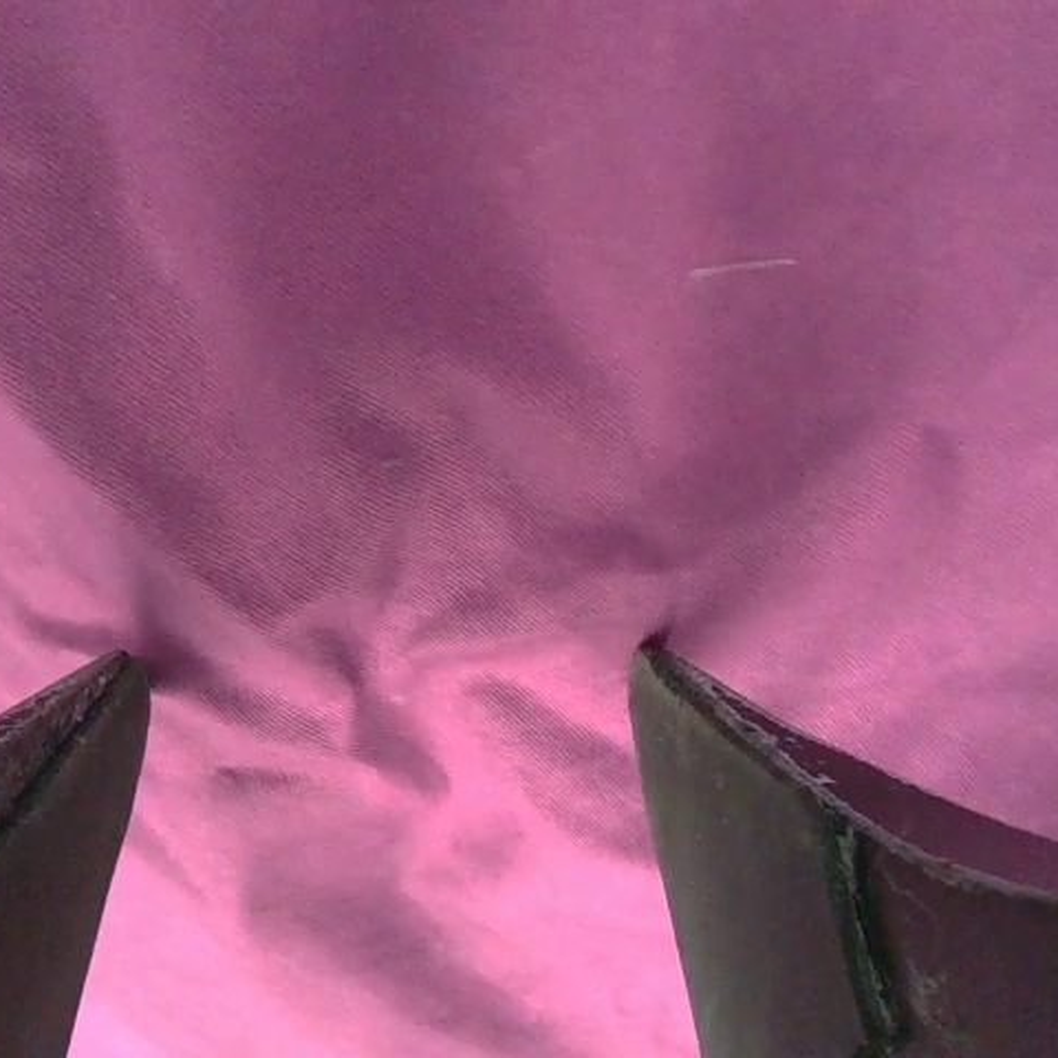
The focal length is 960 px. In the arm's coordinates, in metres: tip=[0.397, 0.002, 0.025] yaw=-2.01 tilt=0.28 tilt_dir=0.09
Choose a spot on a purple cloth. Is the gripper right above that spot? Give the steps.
Purple cloth: pixel (344, 351)
Going straight down, the gripper lands at: (391, 650)
Gap right in the image ≈ -0.005 m
Gap up in the image ≈ 0.052 m
Image right, in the arm's axes = (cos(yaw), sin(yaw)) = (cos(-2.01), sin(-2.01)) = (-0.425, -0.905)
Image up, in the arm's axes = (-sin(yaw), cos(yaw)) = (0.905, -0.425)
Move = gap right × image right + gap up × image up = -0.005 × (-0.425, -0.905) + 0.052 × (0.905, -0.425) = (0.049, -0.018) m
New position = tip + move = (0.397, 0.002) + (0.049, -0.018) = (0.446, -0.016) m
Distance to move = √(0.049² + (-0.018)²) = 0.052 m
Lined up (within 0.02 m)? 0.052 ≥ 0.02, so no
